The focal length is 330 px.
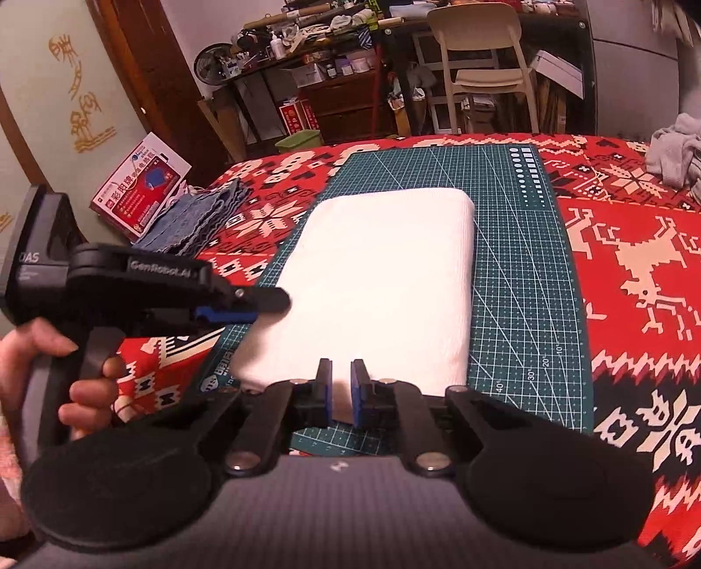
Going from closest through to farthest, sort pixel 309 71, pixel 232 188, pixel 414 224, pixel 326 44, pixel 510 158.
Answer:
pixel 414 224
pixel 510 158
pixel 232 188
pixel 326 44
pixel 309 71

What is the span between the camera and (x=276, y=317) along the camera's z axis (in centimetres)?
22.9

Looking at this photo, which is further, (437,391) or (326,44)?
(326,44)

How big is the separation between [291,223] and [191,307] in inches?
9.67

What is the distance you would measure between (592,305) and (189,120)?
9.084ft

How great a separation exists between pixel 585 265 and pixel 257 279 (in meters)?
0.32

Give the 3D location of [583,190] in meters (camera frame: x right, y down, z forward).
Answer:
(0.283, -0.112, 0.284)

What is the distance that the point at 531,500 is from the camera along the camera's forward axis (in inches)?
1.53

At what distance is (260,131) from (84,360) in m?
2.60

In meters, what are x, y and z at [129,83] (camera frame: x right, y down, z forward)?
(-1.154, -1.128, 1.260)

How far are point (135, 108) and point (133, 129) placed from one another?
0.13 metres

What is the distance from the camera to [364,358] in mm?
183

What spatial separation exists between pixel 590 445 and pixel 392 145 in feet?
1.78

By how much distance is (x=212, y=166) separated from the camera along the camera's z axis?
240.7 centimetres

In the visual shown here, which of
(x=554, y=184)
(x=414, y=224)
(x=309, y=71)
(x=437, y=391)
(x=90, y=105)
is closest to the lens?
(x=437, y=391)

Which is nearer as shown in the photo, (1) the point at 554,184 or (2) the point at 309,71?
(1) the point at 554,184

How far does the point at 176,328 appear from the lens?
0.696 feet

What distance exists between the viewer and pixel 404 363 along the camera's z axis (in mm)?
174

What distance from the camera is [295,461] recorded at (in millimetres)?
56

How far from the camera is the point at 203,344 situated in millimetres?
292

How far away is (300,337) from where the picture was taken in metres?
0.21

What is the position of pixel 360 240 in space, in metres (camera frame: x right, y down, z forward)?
(0.018, -0.036, 0.253)
